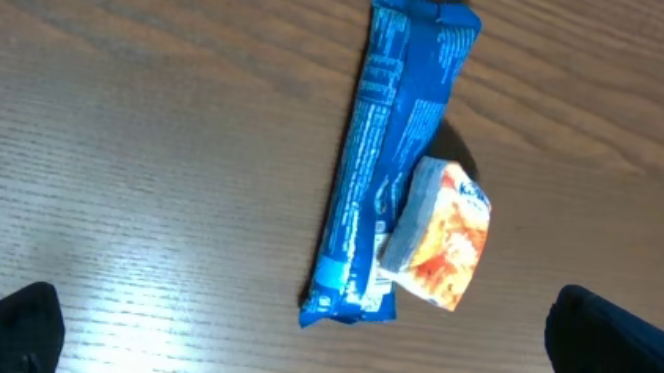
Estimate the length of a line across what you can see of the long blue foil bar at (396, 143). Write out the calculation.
Real span ≈ 18.7 cm
Edge pixels: (356, 322), (428, 0)
Span in the image = √((428 − 356)² + (322 − 0)²) = 330 px
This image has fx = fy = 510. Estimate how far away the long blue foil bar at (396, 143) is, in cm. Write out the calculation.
Distance from the camera = focal length × real span / span in the image = 510 × 18.7 / 330 = 28.9 cm
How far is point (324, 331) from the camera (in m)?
0.324
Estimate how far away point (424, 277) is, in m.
0.277
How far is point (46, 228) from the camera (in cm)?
26.4
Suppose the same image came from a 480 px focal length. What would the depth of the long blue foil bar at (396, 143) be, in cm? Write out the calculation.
Distance from the camera = focal length × real span / span in the image = 480 × 18.7 / 330 = 27.2 cm
